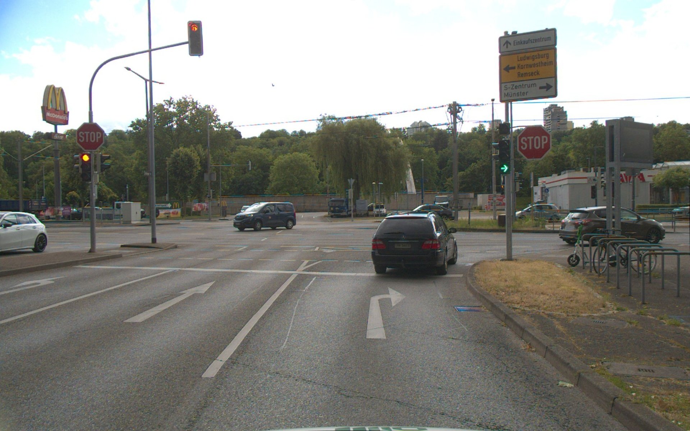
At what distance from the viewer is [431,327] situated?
7.95 meters

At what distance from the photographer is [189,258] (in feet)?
62.6

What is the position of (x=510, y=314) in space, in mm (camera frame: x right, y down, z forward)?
(2277, 1397, 8293)

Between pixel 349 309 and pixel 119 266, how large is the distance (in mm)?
9894

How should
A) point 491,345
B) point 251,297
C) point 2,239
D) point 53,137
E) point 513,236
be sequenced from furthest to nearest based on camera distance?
point 53,137, point 513,236, point 2,239, point 251,297, point 491,345

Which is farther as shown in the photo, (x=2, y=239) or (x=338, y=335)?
(x=2, y=239)

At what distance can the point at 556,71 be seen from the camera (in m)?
15.2

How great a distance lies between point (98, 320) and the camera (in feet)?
26.6

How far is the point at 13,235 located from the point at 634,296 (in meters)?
18.6

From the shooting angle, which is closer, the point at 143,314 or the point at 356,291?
the point at 143,314

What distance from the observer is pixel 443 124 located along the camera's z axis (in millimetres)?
42978

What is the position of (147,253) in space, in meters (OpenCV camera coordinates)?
(-7.50, 1.47, 21.42)

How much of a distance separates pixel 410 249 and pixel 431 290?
186cm

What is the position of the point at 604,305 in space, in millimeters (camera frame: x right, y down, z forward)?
(4291, 1510, 9817)

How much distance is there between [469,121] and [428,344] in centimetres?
3720

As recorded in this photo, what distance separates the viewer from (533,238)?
27102 millimetres

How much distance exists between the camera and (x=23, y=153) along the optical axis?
5115 cm

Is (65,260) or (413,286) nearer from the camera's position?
(413,286)

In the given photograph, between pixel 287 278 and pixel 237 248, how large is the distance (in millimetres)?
11549

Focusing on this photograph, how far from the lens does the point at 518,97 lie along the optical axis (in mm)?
15731

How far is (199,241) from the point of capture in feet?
94.1

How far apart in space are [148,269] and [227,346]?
9625 millimetres

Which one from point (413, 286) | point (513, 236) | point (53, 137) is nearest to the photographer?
point (413, 286)
